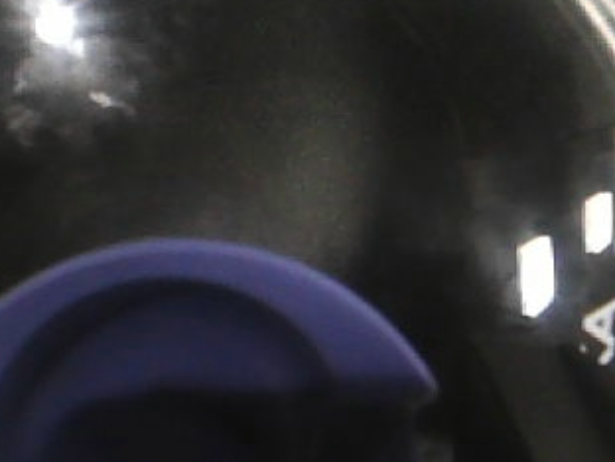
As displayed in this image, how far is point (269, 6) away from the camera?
0.206 m

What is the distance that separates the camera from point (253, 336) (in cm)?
9.4

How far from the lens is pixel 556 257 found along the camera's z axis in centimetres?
20.1

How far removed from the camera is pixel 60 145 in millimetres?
201

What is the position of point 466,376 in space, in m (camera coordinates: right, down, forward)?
(0.017, 0.015, 0.107)

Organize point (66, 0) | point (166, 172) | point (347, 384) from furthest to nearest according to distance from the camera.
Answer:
1. point (166, 172)
2. point (66, 0)
3. point (347, 384)

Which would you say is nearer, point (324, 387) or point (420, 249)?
point (324, 387)

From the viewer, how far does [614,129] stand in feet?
0.630

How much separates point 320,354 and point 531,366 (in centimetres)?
2.4

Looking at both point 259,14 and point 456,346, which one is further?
point 259,14

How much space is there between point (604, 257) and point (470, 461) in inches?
3.96

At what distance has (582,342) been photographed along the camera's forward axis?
0.643 ft

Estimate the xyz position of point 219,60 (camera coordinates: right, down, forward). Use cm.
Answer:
(-1.9, -3.7, 20.9)

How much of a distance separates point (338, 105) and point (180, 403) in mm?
138

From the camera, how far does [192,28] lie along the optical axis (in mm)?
202

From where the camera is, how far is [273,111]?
220 mm

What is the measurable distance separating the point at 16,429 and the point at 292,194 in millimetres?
144

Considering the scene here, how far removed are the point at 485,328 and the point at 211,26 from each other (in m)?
0.086

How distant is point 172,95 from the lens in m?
0.208

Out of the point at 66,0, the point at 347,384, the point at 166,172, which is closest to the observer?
the point at 347,384

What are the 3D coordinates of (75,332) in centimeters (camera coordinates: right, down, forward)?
(-2.2, 1.0, 9.2)

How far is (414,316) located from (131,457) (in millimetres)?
134

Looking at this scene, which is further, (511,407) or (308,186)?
(308,186)
